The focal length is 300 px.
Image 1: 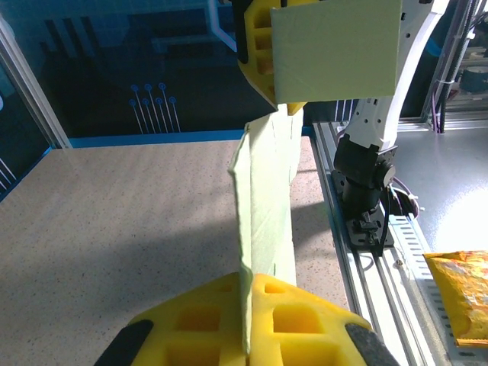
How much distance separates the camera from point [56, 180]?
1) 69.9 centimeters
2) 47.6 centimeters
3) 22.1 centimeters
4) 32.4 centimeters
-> 1)
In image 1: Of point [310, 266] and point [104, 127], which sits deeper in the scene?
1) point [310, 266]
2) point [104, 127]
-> 2)
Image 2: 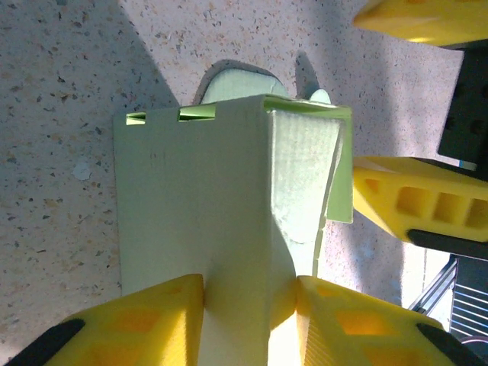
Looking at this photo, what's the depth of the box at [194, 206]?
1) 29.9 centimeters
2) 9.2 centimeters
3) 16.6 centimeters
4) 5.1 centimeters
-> 2)
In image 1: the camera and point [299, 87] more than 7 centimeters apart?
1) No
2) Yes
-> 2)
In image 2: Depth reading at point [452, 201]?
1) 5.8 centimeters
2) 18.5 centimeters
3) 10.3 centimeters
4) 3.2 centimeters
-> 3)
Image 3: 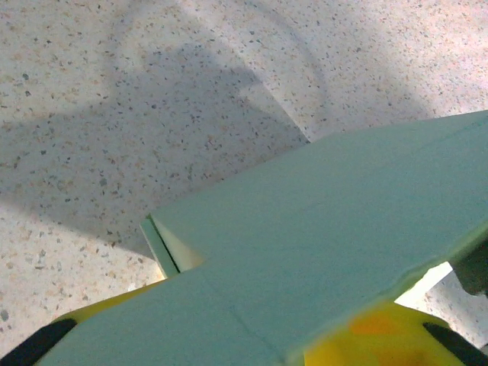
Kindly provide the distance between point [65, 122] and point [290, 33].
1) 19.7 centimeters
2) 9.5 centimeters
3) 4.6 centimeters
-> 1)
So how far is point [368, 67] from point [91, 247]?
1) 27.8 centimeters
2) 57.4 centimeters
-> 1)
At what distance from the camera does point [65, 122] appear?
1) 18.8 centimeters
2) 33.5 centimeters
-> 1)
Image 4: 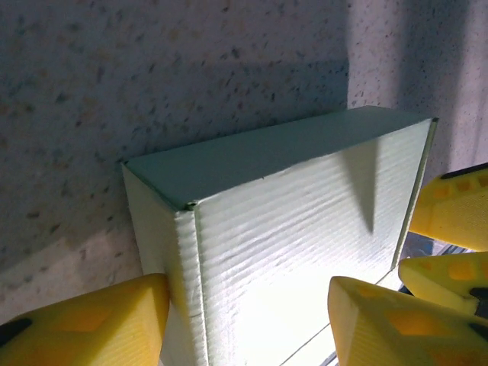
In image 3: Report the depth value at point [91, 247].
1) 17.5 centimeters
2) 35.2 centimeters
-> 1)
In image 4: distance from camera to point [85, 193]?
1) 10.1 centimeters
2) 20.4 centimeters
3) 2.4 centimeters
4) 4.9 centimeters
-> 1)
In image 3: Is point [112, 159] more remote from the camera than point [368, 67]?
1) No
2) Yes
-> 1)
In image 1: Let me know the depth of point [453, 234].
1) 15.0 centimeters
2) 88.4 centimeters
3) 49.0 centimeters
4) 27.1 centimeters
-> 3)
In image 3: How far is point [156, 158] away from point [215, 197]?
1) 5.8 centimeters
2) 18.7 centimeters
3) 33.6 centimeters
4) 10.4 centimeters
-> 1)
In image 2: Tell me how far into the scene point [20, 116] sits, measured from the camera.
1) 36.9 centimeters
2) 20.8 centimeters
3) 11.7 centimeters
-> 3)
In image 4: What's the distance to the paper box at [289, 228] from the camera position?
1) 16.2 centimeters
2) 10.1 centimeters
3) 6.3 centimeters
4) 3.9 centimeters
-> 2)
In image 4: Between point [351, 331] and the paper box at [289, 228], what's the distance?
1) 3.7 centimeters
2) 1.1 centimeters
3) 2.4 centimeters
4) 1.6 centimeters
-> 1)
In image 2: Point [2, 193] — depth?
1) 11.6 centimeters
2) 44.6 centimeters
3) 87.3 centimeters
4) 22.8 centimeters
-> 1)
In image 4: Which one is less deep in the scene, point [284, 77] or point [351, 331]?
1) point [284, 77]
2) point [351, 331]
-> 2)
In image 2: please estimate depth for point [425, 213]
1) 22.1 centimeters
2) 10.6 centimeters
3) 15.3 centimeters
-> 2)
